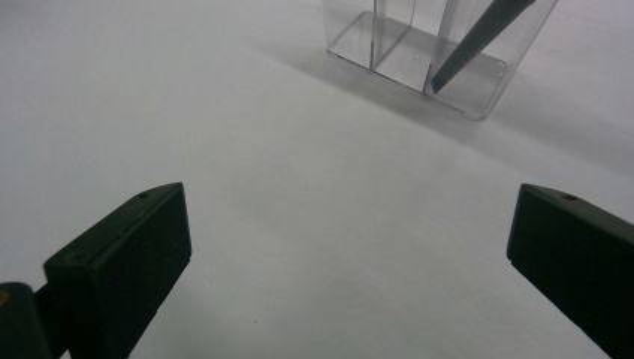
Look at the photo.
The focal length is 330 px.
(1) For this image, determine the depth of the organizer at [440, 51].
Solution: 18 centimetres.
(2) For this image, determine the depth of point [57, 168].
Solution: 23 centimetres.
(3) For this image, determine the depth of point [30, 189].
Solution: 22 centimetres.
(4) For this image, determine the depth of point [109, 334].
Solution: 6 centimetres.
